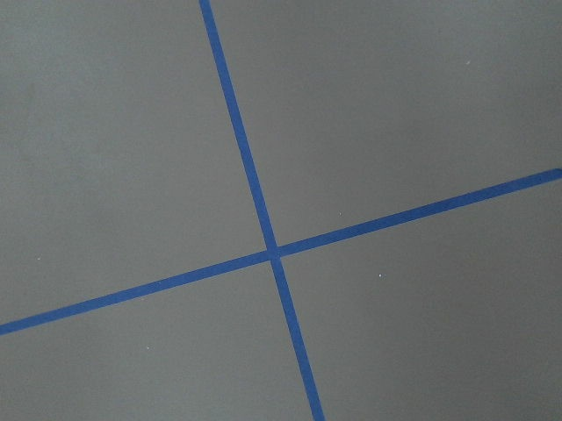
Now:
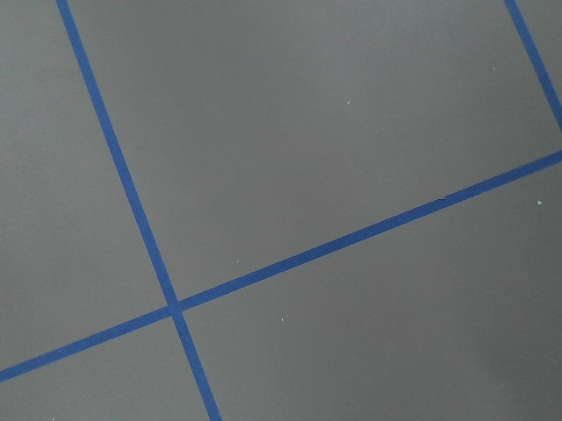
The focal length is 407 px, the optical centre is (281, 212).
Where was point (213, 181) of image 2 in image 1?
[323, 131]
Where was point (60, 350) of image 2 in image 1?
[159, 282]
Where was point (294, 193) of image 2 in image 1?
[404, 150]
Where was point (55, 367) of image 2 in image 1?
[154, 298]
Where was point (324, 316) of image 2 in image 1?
[424, 276]
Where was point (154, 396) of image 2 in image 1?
[246, 337]
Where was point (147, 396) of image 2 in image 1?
[239, 335]
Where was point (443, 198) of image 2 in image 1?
[561, 168]
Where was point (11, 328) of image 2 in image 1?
[116, 257]
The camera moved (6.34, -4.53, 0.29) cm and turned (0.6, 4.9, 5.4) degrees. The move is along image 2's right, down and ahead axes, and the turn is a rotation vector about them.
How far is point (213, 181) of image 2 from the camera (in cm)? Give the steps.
In image 1: (323, 131)
Lens distortion: small
Corrected for the turn = (323, 131) rotated by (-0.6, -4.9, -5.4) degrees = (281, 134)
Disparity in x = 281 − 213 = 68 px
Pixels from centre = 281 − 281 = 0 px
Depth = (focal length × move right − pixels from centre × move ahead) ÷ disparity = (407 × 6.34 − 0 × 0.29) ÷ 68 = (2580.38 − 0) ÷ 68 = 2580.38 ÷ 68 = 37.9 cm
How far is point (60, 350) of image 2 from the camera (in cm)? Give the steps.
In image 1: (159, 282)
Lens distortion: small
Corrected for the turn = (159, 282) rotated by (-0.6, -4.9, -5.4) degrees = (127, 302)
Disparity in x = 127 − 60 = 67 px
Pixels from centre = 127 − 281 = -154 px
Depth = (focal length × move right − pixels from centre × move ahead) ÷ disparity = (407 × 6.34 − (-154) × 0.29) ÷ 67 = (2580.38 − (-44.66)) ÷ 67 = 2625.04 ÷ 67 = 39.2 cm
